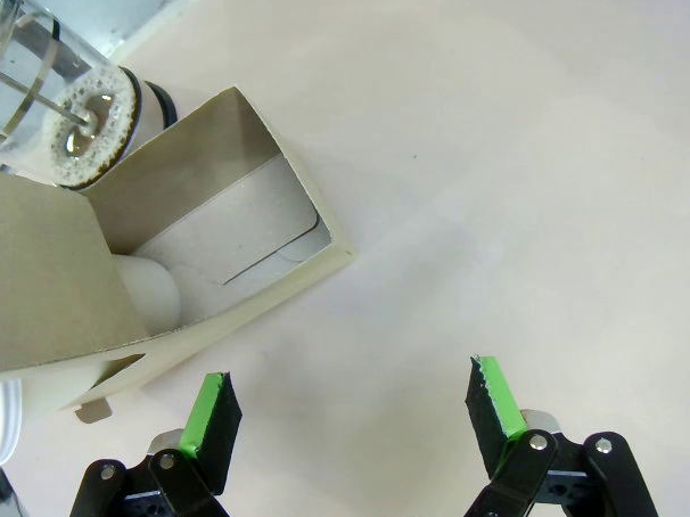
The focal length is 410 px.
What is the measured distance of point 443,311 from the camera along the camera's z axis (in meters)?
0.235

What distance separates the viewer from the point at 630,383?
0.212 metres

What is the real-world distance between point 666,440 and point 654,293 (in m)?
0.106

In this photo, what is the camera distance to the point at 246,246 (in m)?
0.255

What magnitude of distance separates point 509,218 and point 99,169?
9.55 inches

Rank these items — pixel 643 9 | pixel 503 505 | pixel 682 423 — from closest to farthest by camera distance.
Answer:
pixel 503 505 < pixel 682 423 < pixel 643 9

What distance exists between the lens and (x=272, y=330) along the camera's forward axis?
9.75 inches

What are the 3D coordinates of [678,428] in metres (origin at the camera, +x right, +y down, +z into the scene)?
(0.233, 0.118, 0.202)

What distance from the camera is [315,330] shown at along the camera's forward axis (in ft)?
0.801

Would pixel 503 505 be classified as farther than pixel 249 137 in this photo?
No

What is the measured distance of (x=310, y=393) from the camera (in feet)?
0.790

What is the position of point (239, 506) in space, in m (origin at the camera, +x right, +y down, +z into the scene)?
(-0.072, 0.168, 0.239)

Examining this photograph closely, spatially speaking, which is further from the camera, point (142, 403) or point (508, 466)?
point (142, 403)

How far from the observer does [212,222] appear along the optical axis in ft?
0.853

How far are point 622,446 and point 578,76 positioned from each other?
25.3 centimetres

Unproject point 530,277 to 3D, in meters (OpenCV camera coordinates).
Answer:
(0.110, 0.011, 0.229)

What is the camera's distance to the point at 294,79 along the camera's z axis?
263mm

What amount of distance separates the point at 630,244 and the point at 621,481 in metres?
0.206

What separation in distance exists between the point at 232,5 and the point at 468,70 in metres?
0.190

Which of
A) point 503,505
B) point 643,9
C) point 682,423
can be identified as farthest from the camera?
point 643,9

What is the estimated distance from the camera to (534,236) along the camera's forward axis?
0.758 ft

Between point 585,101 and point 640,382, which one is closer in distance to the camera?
point 640,382

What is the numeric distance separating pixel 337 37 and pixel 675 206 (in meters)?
0.265
